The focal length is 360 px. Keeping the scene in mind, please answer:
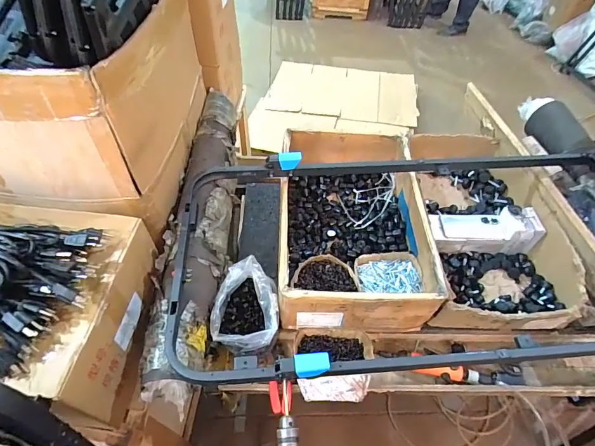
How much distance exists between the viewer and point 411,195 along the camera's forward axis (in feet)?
3.09

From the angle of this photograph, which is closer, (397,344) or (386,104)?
(397,344)

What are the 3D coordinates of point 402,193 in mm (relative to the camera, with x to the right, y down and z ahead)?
(298, -84, 1025)

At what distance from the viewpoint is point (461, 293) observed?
0.91 metres

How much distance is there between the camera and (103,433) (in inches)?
29.00

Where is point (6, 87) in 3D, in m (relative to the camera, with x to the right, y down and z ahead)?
(-0.427, -0.199, 0.530)

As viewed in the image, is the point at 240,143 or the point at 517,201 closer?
the point at 517,201

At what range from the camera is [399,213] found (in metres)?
1.01

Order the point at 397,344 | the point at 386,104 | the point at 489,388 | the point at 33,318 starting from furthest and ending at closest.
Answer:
the point at 386,104 → the point at 397,344 → the point at 489,388 → the point at 33,318

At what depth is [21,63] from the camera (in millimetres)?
571

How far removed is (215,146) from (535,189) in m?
0.87

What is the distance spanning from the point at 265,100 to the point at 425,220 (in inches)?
69.67

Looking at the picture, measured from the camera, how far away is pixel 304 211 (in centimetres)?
104.4

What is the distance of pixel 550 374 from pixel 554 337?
0.292 feet

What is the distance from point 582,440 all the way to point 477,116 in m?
1.16

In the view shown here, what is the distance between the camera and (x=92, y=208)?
2.412 ft

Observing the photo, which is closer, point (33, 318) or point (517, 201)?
point (33, 318)

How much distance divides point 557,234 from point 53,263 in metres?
1.10

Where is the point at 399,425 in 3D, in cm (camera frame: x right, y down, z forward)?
(37.7, 74.6, 133.2)

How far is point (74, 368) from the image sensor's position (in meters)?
0.56

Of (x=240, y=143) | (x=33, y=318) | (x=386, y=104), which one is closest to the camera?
(x=33, y=318)

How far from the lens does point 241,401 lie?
1.38 metres

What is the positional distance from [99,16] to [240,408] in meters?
1.30
